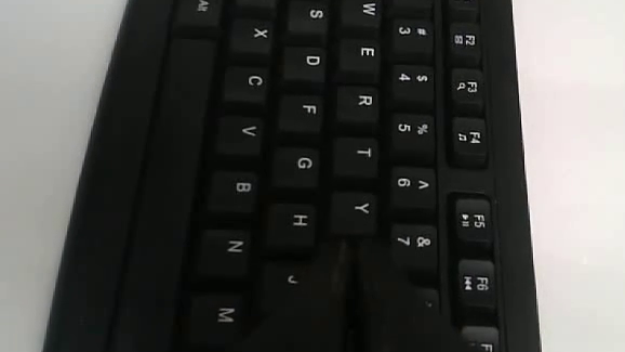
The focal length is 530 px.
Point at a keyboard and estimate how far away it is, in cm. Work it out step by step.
Location: (310, 86)
Opposite edges: (80, 181), (521, 145)
Apparent span = √((521 - 80)² + (181 - 145)²) = 442 px
True span ≈ 14.4 cm
Distance from the camera = focal length · true span / apparent span = 530 · 14.4 / 442 = 17.3 cm
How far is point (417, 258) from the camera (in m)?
0.161
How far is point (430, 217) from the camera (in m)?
0.168
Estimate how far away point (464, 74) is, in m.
0.185
